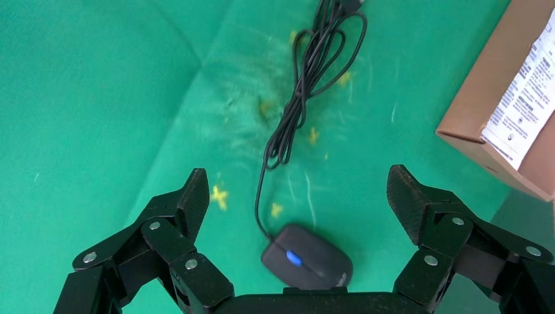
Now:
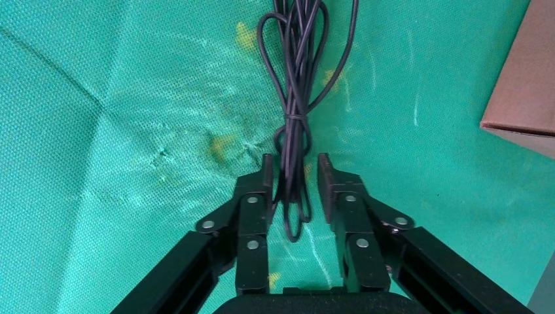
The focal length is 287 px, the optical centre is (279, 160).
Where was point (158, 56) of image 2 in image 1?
[242, 42]
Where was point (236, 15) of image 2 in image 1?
[293, 26]
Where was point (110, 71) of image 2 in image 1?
[212, 45]
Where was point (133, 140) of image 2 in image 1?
[214, 91]
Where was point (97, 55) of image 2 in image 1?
[207, 34]
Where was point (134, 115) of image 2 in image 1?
[219, 75]
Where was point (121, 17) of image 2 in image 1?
[226, 14]
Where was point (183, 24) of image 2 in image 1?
[261, 26]
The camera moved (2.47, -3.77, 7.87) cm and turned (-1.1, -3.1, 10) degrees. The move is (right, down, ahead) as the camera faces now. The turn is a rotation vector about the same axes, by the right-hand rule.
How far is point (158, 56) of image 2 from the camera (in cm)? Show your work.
Match in image 1: (242, 42)
Lens distortion: small
With the camera's turn undone = (242, 42) rotated by (1.1, 3.1, -10) degrees = (237, 43)
Disparity in x = 237 - 158 = 79 px
Pixels from centre = 237 - 279 = -42 px
Depth = (focal length * move right - pixels from centre * move ahead) / disparity = (287 * 2.47 - (-42) * 7.87) / 79 = (708.89 - (-330.54)) / 79 = 1039.43 / 79 = 13.2 cm
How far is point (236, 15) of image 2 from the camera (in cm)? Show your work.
Match in image 1: (293, 26)
Lens distortion: small
With the camera's turn undone = (293, 26) rotated by (1.1, 3.1, -10) degrees = (284, 17)
Disparity in x = 284 - 236 = 48 px
Pixels from centre = 284 - 279 = 5 px
Depth = (focal length * move right - pixels from centre * move ahead) / disparity = (287 * 2.47 - 5 * 7.87) / 48 = (708.89 - 39.35) / 48 = 669.54 / 48 = 13.9 cm
